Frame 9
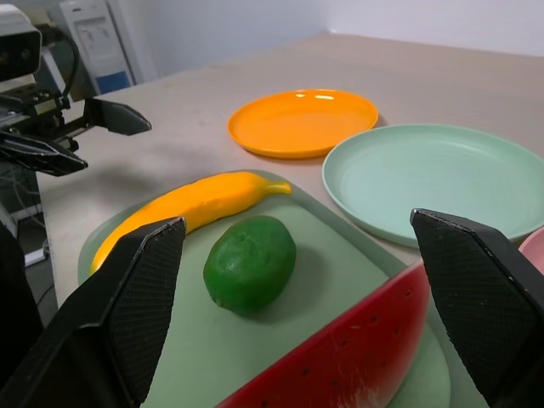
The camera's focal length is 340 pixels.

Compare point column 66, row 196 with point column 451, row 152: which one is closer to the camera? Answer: point column 451, row 152
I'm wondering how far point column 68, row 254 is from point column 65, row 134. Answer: 108 mm
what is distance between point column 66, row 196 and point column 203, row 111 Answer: 255 mm
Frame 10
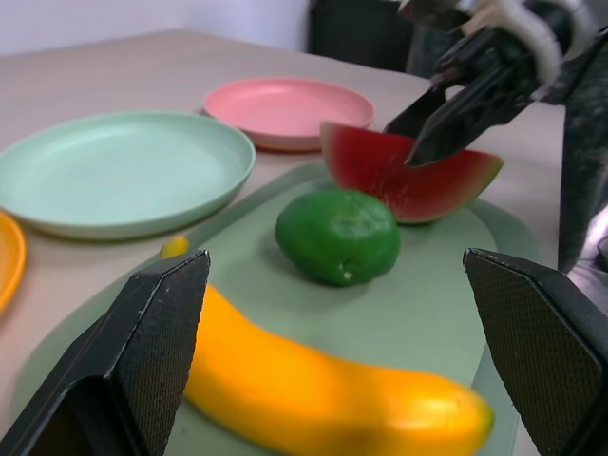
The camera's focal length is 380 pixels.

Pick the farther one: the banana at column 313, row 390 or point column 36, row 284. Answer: point column 36, row 284
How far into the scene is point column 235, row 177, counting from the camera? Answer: 312 mm
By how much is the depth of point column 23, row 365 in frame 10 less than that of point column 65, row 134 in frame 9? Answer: 123 mm
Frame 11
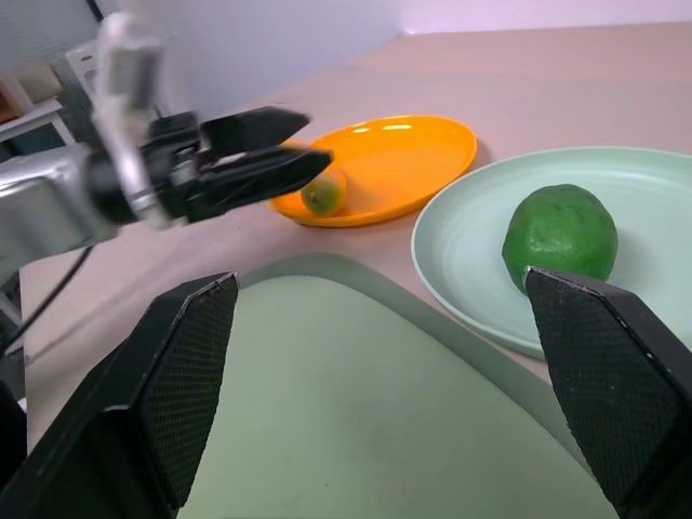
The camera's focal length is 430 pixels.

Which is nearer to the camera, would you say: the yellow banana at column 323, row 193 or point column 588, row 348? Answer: point column 588, row 348
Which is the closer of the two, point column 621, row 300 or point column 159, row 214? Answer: point column 621, row 300
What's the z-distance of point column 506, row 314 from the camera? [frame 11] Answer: 231 mm
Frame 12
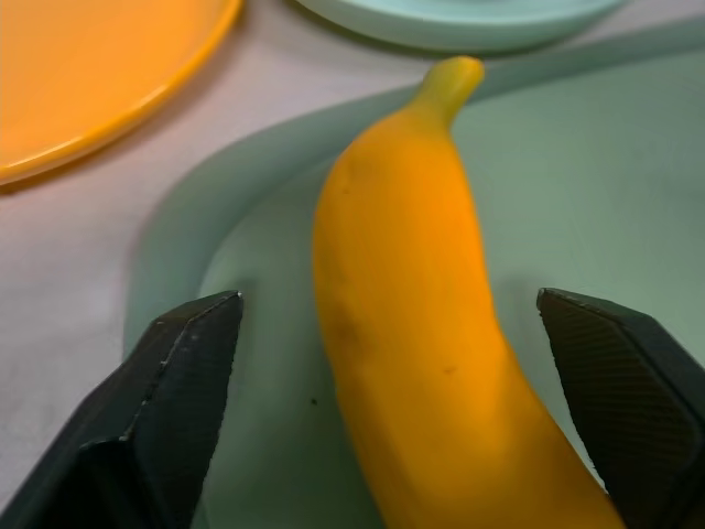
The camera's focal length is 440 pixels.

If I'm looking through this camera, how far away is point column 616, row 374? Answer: 72 mm
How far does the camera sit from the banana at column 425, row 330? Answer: 80 mm
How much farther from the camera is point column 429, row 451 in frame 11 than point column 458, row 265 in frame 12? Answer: 100 mm
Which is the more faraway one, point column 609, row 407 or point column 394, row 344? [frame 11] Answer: point column 394, row 344
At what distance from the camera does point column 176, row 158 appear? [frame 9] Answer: 430 mm
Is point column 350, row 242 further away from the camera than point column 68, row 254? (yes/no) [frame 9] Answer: no
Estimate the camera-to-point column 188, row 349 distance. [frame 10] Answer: 85 mm
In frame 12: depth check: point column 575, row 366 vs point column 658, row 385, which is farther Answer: point column 575, row 366
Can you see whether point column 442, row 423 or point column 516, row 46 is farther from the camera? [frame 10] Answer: point column 516, row 46
